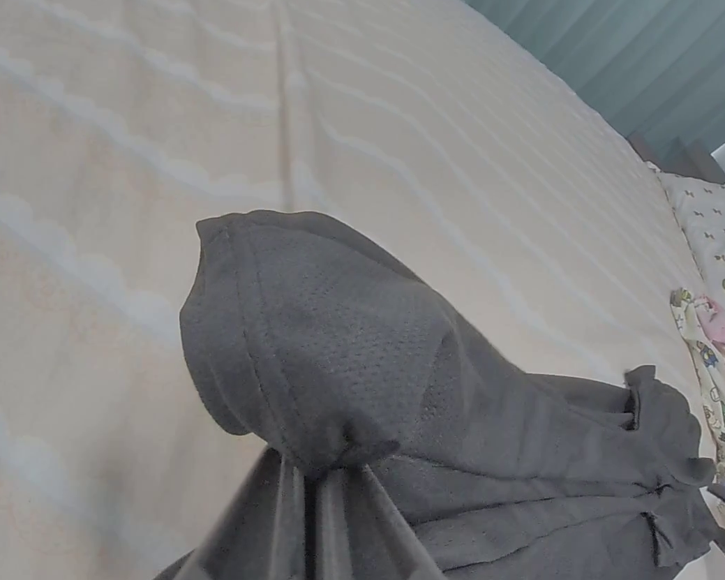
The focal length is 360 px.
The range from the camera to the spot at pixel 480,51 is 24.7 in.
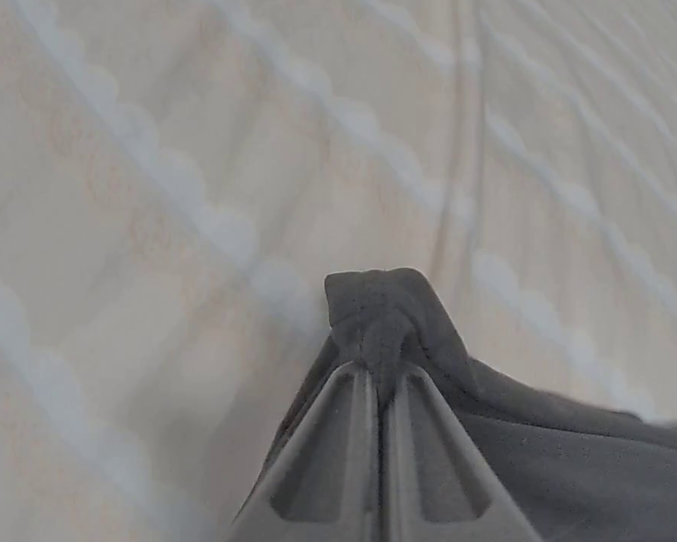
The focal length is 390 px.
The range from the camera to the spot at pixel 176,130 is 5.6 in.
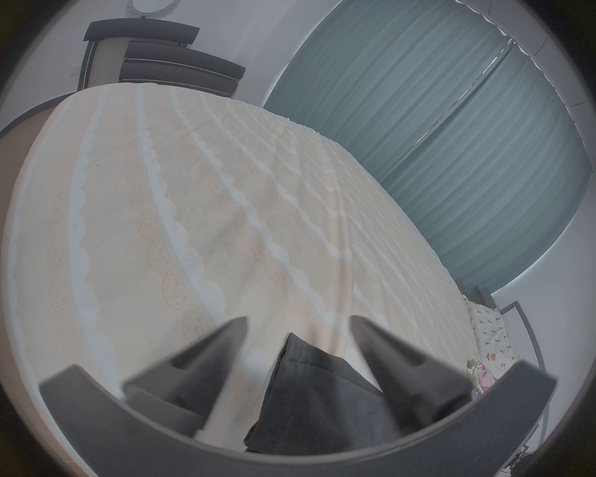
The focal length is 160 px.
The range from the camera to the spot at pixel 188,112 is 8.9 in.
